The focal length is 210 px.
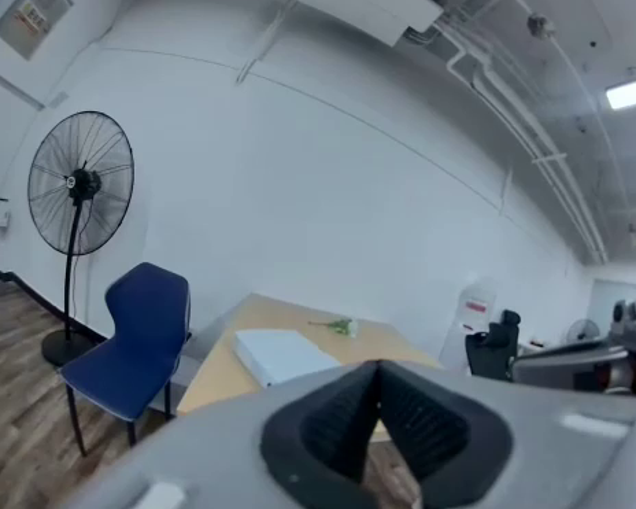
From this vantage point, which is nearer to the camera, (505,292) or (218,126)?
(218,126)

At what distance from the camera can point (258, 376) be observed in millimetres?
563

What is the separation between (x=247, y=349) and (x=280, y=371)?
0.143 m

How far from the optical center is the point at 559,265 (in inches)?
81.11

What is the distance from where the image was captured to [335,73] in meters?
1.424

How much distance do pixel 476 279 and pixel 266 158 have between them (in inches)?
86.87

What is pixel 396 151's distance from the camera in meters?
1.519

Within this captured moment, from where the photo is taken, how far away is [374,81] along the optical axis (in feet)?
4.822

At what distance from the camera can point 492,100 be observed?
3.665 ft

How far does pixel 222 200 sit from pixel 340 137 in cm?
95.1

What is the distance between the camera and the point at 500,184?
5.641 feet

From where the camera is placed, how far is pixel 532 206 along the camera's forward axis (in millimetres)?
1836

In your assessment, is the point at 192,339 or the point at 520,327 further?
the point at 520,327

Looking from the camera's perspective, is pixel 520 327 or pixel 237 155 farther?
pixel 520 327

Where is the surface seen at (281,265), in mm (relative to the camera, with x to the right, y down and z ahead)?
(-249, 74, 1436)

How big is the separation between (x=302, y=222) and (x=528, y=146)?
2.342 m

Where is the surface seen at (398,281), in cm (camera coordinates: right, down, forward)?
(64.2, 22.5, 156.9)

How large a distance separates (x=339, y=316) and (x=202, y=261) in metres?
1.012

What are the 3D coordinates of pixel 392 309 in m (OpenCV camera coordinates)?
(0.599, 0.456, 1.575)

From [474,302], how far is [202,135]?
2.621 meters

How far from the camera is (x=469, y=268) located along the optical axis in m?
1.687
